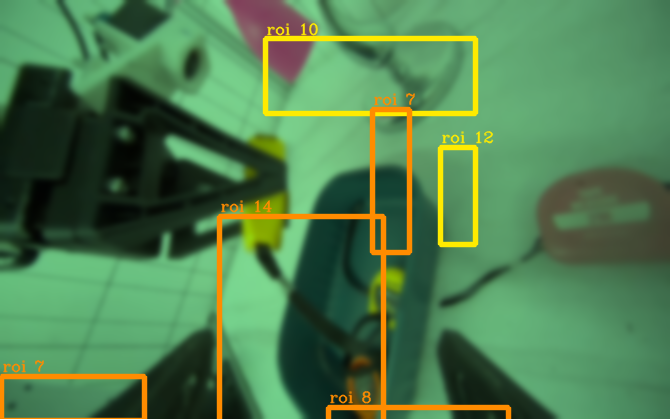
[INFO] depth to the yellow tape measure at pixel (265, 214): 13.0 cm.
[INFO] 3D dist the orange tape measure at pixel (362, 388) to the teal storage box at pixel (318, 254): 14.9 cm.
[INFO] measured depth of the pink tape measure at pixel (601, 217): 14.9 cm.
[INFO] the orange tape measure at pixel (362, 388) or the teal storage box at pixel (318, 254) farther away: The teal storage box.
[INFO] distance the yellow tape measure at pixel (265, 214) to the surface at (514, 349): 20.5 cm.
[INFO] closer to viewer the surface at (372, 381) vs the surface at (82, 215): The surface at (82, 215).
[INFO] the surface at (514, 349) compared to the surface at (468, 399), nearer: The surface at (468, 399).
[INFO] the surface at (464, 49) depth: 29.9 cm.
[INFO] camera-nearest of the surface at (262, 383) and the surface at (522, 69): The surface at (522, 69).
